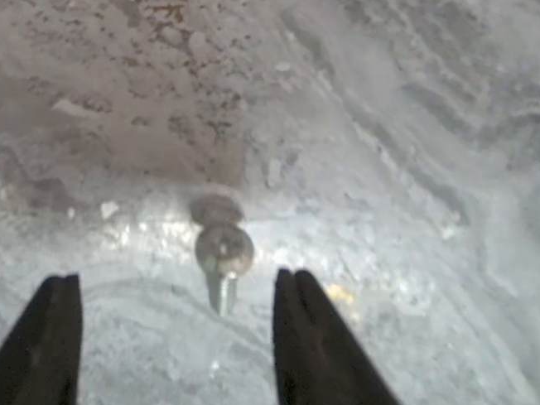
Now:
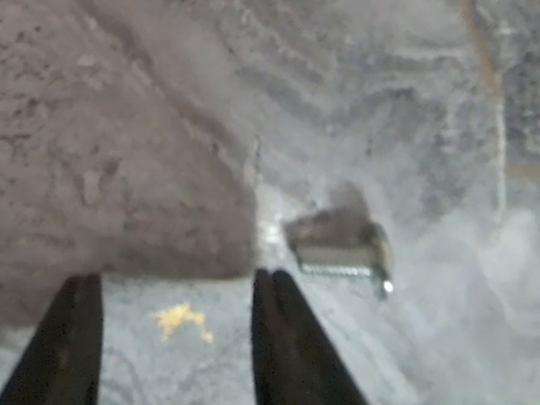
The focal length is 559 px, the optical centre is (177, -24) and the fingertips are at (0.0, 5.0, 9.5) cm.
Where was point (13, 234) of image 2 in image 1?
[207, 206]
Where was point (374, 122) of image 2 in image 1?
[516, 142]
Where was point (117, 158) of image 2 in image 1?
[297, 150]
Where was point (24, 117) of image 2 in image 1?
[228, 108]
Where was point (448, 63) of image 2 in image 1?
out of view
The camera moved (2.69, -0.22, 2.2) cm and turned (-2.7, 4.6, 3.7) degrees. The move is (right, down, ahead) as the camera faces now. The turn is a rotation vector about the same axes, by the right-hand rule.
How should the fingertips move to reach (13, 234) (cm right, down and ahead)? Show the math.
In image 1: (207, 206)
Lens distortion: small
Corrected for the turn = (207, 206) rotated by (2.7, -4.6, -3.7) degrees = (176, 174)
Parallax in x = 176 - 13 = 163 px
Pixels from centre = 176 - 177 = -1 px
Depth = (focal length × move right - pixels from centre × move ahead) / parallax = (559 × 2.69 - (-1) × 2.2) / 163 = (1503.71 - (-2.2)) / 163 = 1505.91 / 163 = 9.2 cm
Right of the camera ≈ -2.7 cm
Down from the camera ≈ 4.0 cm
Offset = (right, down, depth) - fingertips = (-2.7, 4.0, 9.2) - (0.0, 5.0, 9.5) = (-2.7, -1.0, -0.3) cm
Would the fingertips close on that exact spot? maybe
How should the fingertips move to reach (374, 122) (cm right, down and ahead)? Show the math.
In image 1: (516, 142)
Lens distortion: small
Corrected for the turn = (516, 142) rotated by (2.7, -4.6, -3.7) degrees = (462, 88)
Parallax in x = 462 - 374 = 88 px
Pixels from centre = 462 - 177 = 285 px
Depth = (focal length × move right - pixels from centre × move ahead) / parallax = (559 × 2.69 - 285 × 2.2) / 88 = (1503.71 - 627) / 88 = 876.71 / 88 = 10.0 cm
Right of the camera ≈ 3.5 cm
Down from the camera ≈ 2.4 cm
Offset = (right, down, depth) - fingertips = (3.5, 2.4, 10.0) - (0.0, 5.0, 9.5) = (3.5, -2.6, 0.5) cm
Would the fingertips close on that exact spot? no
